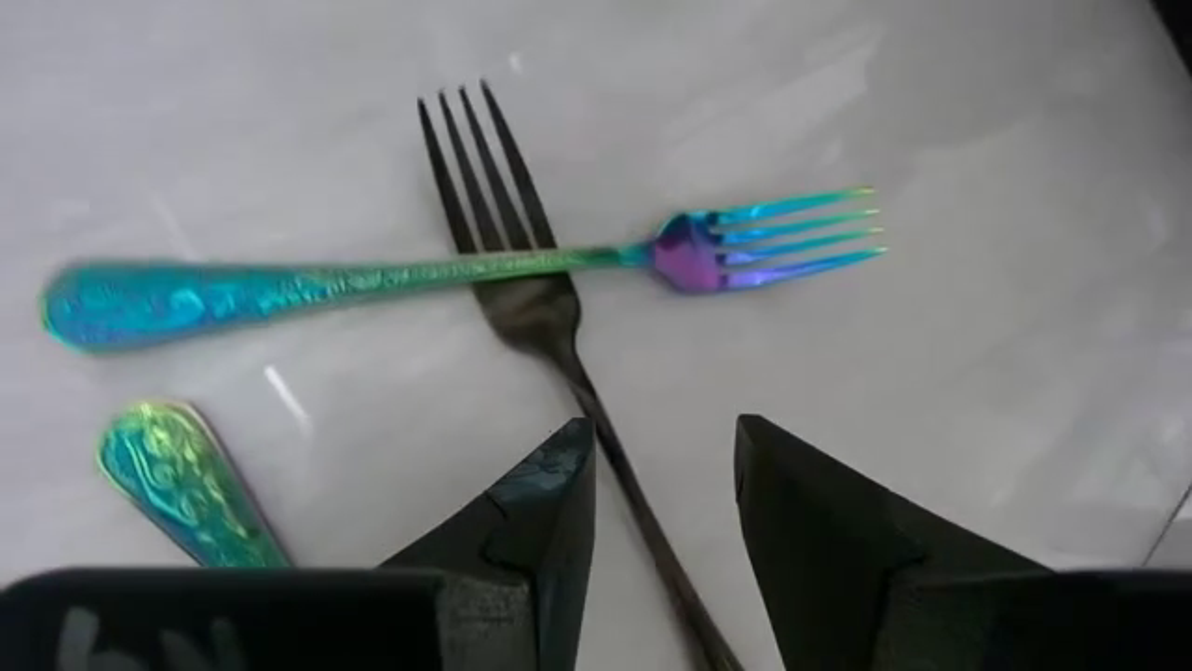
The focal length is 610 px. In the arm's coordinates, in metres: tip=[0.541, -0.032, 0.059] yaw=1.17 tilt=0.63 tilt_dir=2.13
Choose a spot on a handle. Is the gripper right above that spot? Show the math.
Handle: at (162, 459)
Going straight down, the gripper lands at: (559, 444)
Offset right in the image ≈ -0.089 m
Offset up in the image ≈ -0.003 m
Image right, in the arm's axes = (cos(yaw), sin(yaw)) = (cos(1.17), sin(1.17)) = (0.390, 0.921)
Image up, in the arm's axes = (-sin(yaw), cos(yaw)) = (-0.921, 0.390)
Move = offset right · image right + offset up · image up = -0.089 · (0.390, 0.921) + (-0.003) · (-0.921, 0.390) = (-0.032, -0.083) m
Target = tip + move = (0.541, -0.032) + (-0.032, -0.083) = (0.509, -0.115) m
Length of the move = √((-0.032)² + (-0.083)²) = 0.089 m
Lined up (within 0.02 m)? 0.089 ≥ 0.02, so no
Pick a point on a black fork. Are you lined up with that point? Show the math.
Black fork: at (531, 306)
Going straight down, the gripper lands at: (559, 444)
Offset right in the image ≈ -0.009 m
Offset up in the image ≈ 0.035 m
Image right, in the arm's axes = (cos(yaw), sin(yaw)) = (cos(1.17), sin(1.17)) = (0.390, 0.921)
Image up, in the arm's axes = (-sin(yaw), cos(yaw)) = (-0.921, 0.390)
Move = offset right · image right + offset up · image up = -0.009 · (0.390, 0.921) + 0.035 · (-0.921, 0.390) = (-0.036, 0.005) m
Target = tip + move = (0.541, -0.032) + (-0.036, 0.005) = (0.505, -0.027) m
Length of the move = √((-0.036)² + 0.005²) = 0.036 m
Lined up (within 0.02 m)? 0.036 ≥ 0.02, so no
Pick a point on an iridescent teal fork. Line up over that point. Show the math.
Iridescent teal fork: at (118, 304)
Going straight down, the gripper lands at: (559, 444)
Offset right in the image ≈ -0.101 m
Offset up in the image ≈ 0.030 m
Image right, in the arm's axes = (cos(yaw), sin(yaw)) = (cos(1.17), sin(1.17)) = (0.390, 0.921)
Image up, in the arm's axes = (-sin(yaw), cos(yaw)) = (-0.921, 0.390)
Move = offset right · image right + offset up · image up = -0.101 · (0.390, 0.921) + 0.030 · (-0.921, 0.390) = (-0.067, -0.081) m
Target = tip + move = (0.541, -0.032) + (-0.067, -0.081) = (0.474, -0.113) m
Length of the move = √((-0.067)² + (-0.081)²) = 0.105 m
Lined up before moving (within 0.02 m)? 0.105 ≥ 0.02, so no
